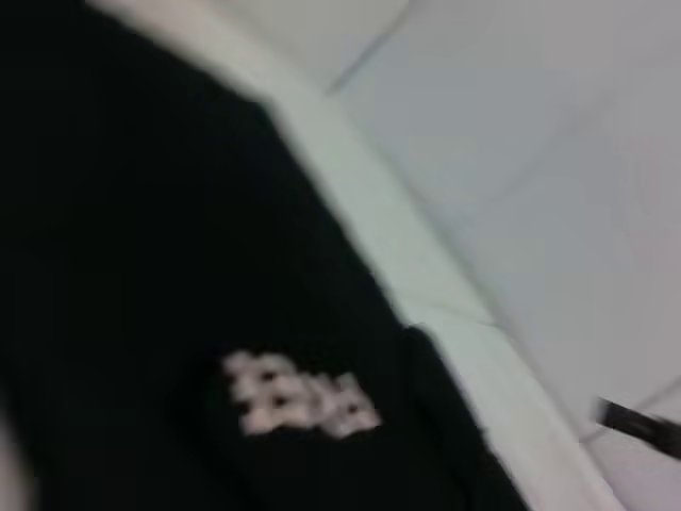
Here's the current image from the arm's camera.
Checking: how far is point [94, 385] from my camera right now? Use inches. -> 11.7 inches
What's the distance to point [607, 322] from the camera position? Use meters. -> 0.907 meters
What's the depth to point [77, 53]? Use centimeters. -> 52.7 centimeters
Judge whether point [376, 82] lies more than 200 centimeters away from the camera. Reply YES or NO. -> NO
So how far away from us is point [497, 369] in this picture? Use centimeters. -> 82.9 centimeters
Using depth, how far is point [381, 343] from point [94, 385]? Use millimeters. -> 331 millimeters
